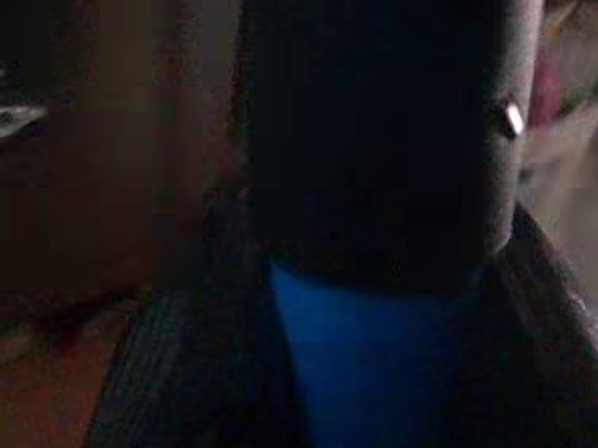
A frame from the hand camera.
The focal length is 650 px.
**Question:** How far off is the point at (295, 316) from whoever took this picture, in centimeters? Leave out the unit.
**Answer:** 6.5

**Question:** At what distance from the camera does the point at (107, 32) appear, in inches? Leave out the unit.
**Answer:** 31.5

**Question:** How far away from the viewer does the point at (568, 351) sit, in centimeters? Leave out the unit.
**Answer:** 6.2

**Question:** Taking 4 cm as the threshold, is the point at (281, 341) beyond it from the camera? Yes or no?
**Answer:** yes

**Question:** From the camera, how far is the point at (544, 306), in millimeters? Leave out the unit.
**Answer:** 65

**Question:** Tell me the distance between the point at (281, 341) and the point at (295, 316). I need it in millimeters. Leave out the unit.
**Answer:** 3

